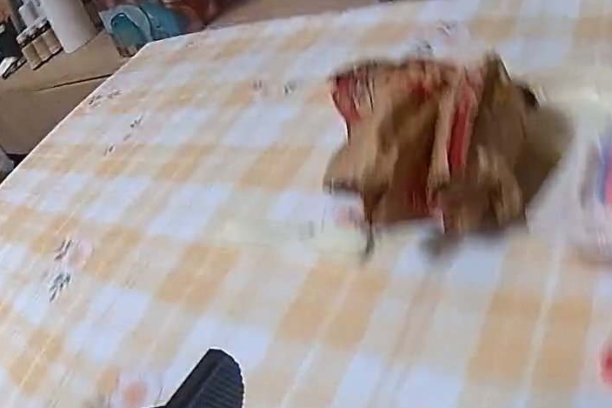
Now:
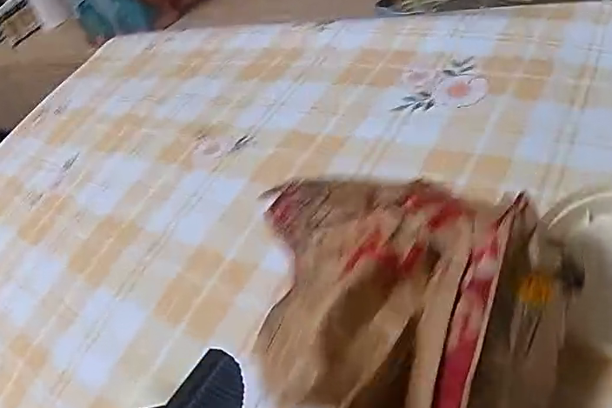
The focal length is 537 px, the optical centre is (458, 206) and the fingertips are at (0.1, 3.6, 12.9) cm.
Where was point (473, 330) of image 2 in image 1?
[471, 101]
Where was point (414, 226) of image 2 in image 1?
[431, 73]
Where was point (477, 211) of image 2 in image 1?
[467, 64]
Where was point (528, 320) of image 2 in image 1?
[501, 105]
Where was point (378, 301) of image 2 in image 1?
[413, 112]
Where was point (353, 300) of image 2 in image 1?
[398, 112]
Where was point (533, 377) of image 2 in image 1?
[508, 135]
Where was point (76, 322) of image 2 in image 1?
[166, 207]
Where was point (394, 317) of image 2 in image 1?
[423, 116]
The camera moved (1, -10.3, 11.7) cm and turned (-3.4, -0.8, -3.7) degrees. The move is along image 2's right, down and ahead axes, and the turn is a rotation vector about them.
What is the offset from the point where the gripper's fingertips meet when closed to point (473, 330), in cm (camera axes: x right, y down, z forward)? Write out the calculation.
Match in image 1: (471, 101)
Lens distortion: small
Corrected for the turn = (471, 101) rotated by (3.4, 0.8, 3.7) degrees = (487, 69)
Shift in y = 69 - 330 = -261 px
Pixels from centre = 69 - 206 = -137 px
Depth = (focal length * move down - pixels from centre * move ahead) / shift = (537 * (-10.3) - (-137) * 11.7) / (-261) = (-5531.1 - (-1602.9)) / (-261) = -3928.2 / (-261) = 15.1 cm
Right of the camera = (x - centre x) * depth / focal length = (473 - 458) * 15.1 / 537 = 0.4 cm
Down from the camera = (y - centre y) * depth / focal length = (330 - 206) * 15.1 / 537 = 3.5 cm
Offset = (right, down, depth) - fingertips = (0.4, 3.5, 15.1) - (0.1, 3.6, 12.9) = (0.3, -0.1, 2.2) cm
Between the fingers? no
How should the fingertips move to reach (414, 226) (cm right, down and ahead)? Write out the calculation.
Match in image 1: (431, 73)
Lens distortion: small
Corrected for the turn = (431, 73) rotated by (3.4, 0.8, 3.7) degrees = (448, 37)
Shift in y = 37 - 226 = -189 px
Pixels from centre = 37 - 206 = -169 px
Depth = (focal length * move down - pixels from centre * move ahead) / shift = (537 * (-10.3) - (-169) * 11.7) / (-189) = (-5531.1 - (-1977.3)) / (-189) = -3553.8 / (-189) = 18.8 cm
Right of the camera = (x - centre x) * depth / focal length = (414 - 458) * 18.8 / 537 = -1.5 cm
Down from the camera = (y - centre y) * depth / focal length = (226 - 206) * 18.8 / 537 = 0.7 cm
Offset = (right, down, depth) - fingertips = (-1.5, 0.7, 18.8) - (0.1, 3.6, 12.9) = (-1.6, -2.9, 5.9) cm
Between the fingers? no
